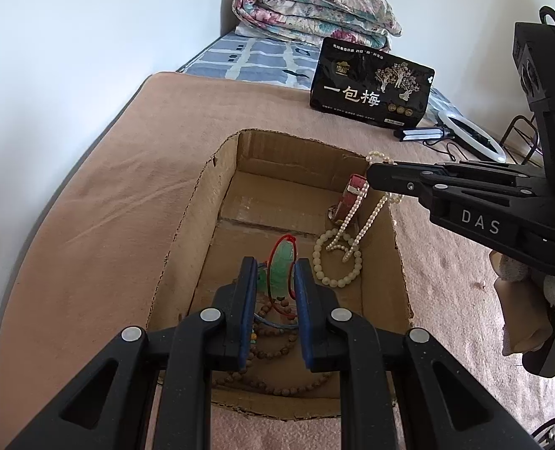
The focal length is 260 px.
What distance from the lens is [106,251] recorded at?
0.22 metres

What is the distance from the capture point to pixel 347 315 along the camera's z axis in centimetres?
7.8

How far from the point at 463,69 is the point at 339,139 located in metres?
1.75

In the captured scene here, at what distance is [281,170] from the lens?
1.021ft

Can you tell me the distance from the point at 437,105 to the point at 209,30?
883mm

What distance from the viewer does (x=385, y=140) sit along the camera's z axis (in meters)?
0.44

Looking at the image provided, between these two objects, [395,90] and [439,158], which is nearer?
[395,90]

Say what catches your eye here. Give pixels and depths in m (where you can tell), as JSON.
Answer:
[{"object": "pale bead bracelet", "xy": [338, 258]}, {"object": "pearl necklace", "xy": [370, 220]}, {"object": "tan blanket", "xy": [85, 208], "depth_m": 0.244}, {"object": "black packet", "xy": [371, 83], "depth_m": 0.413}, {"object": "green pendant", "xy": [283, 267]}, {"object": "open cardboard box", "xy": [231, 171], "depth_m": 0.299}]

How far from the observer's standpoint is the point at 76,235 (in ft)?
0.73

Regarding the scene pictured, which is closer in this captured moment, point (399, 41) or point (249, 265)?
point (249, 265)

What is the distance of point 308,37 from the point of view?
2.893 ft

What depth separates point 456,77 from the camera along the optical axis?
1286mm

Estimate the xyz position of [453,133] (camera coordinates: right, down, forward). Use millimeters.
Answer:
(454, -221, 520)

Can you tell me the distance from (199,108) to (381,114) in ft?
1.16

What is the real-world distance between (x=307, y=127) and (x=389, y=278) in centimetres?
30.7

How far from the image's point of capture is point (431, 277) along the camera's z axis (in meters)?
0.26

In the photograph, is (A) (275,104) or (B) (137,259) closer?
(B) (137,259)

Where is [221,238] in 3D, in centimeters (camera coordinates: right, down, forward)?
(-5.6, 1.4, 25.4)
